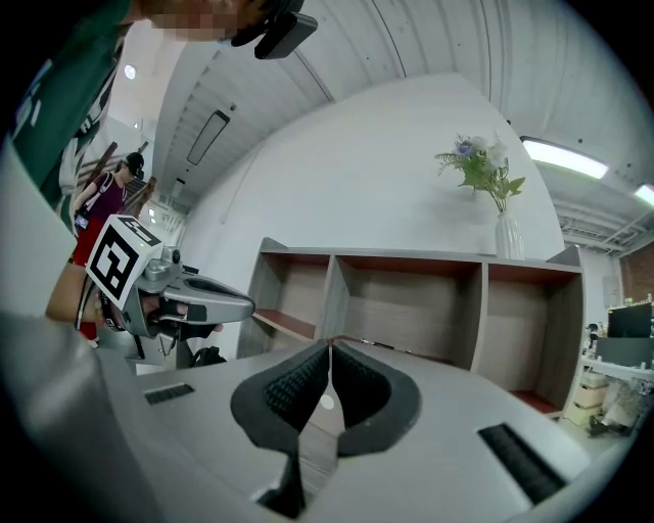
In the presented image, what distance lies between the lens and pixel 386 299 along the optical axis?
368 millimetres

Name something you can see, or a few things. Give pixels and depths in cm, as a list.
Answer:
- open shelf [332, 297]: 34.6 cm

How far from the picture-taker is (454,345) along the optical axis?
260 mm

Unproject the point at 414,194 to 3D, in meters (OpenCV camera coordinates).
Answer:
(0.248, -0.202, 0.403)

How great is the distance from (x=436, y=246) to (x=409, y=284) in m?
0.120

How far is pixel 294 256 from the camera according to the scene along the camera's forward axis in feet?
1.463

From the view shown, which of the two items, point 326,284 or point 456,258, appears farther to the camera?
point 326,284

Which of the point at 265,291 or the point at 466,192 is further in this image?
the point at 265,291

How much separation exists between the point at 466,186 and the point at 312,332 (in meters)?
0.581

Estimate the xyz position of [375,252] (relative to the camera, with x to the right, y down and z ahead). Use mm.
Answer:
(89, -20, 298)

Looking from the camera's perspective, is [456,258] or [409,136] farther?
[409,136]

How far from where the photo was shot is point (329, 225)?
1.732 ft

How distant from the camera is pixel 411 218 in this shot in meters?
0.392

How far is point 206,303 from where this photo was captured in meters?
0.122

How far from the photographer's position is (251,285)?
47.4 centimetres

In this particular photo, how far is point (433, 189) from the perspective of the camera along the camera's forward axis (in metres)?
0.375

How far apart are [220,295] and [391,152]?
25.82 inches

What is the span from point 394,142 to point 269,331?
2.839 feet
